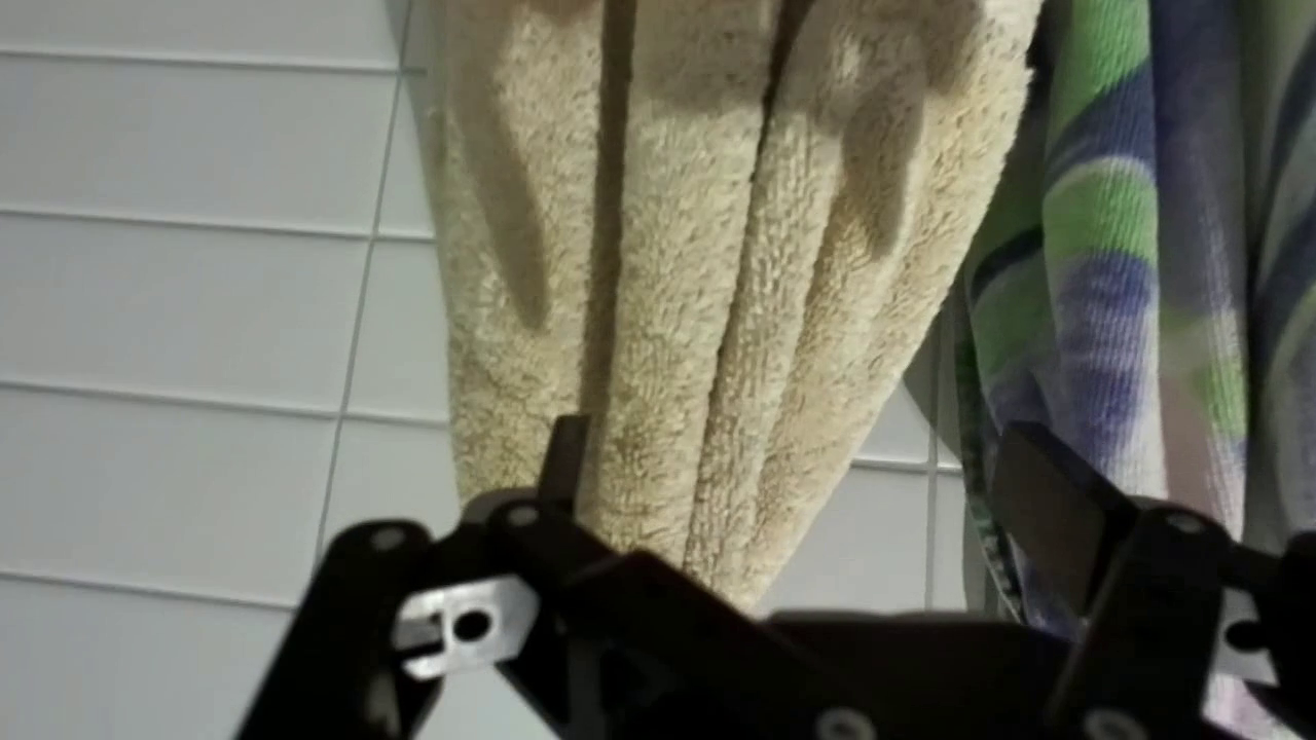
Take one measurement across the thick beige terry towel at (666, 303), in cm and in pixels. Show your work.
Real span ≈ 13.3 cm
Edge pixels: (448, 303), (940, 303)
Span in pixels = 940 − 448 = 492 px
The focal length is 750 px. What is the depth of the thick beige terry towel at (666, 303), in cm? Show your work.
Depth = focal length × real span ÷ span in pixels = 750 × 13.3 ÷ 492 = 20.3 cm
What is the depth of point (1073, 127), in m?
0.19
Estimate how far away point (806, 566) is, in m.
0.27
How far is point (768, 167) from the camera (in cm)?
18.6
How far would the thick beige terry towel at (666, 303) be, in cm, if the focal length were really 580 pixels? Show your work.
Depth = focal length × real span ÷ span in pixels = 580 × 13.3 ÷ 492 = 15.7 cm
